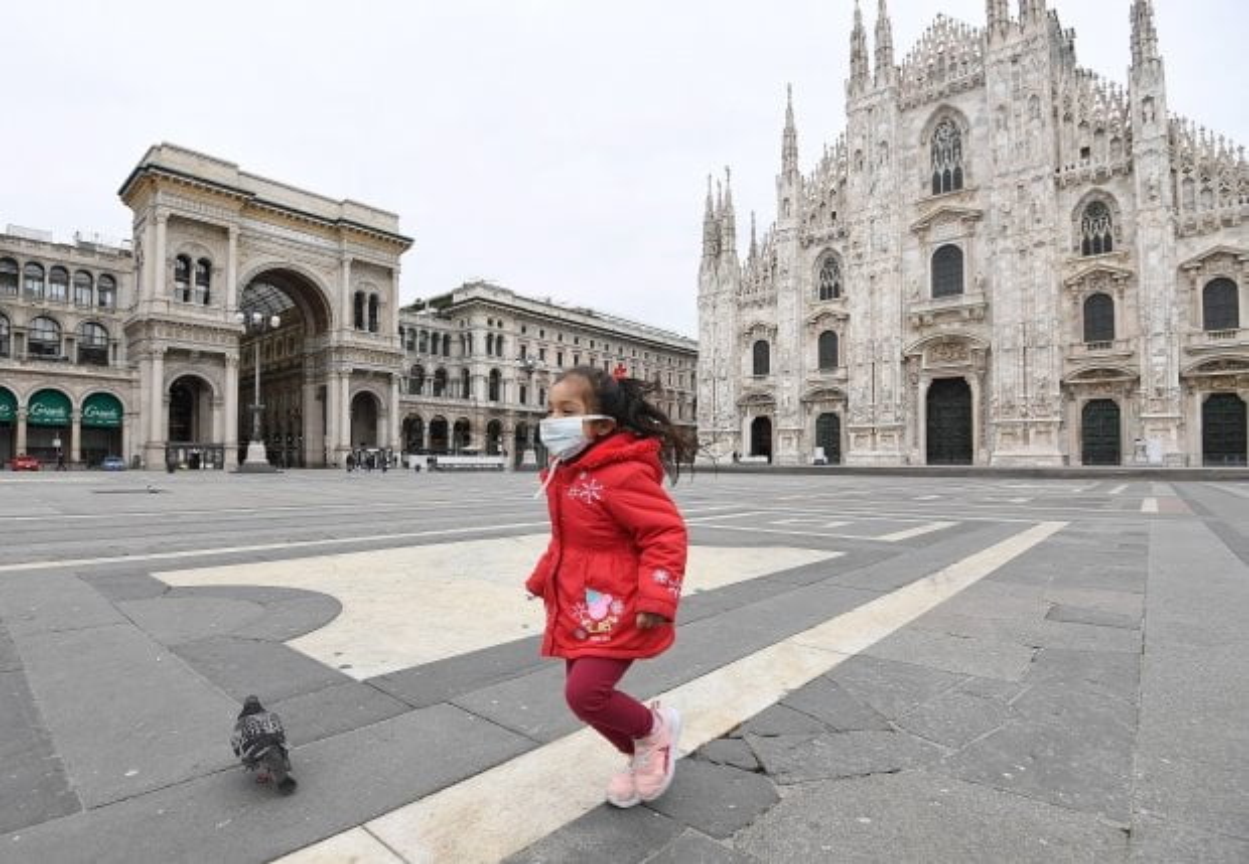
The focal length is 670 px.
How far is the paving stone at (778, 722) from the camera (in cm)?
247.7
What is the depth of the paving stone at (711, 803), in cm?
197.8
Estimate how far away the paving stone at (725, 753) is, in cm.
226.4
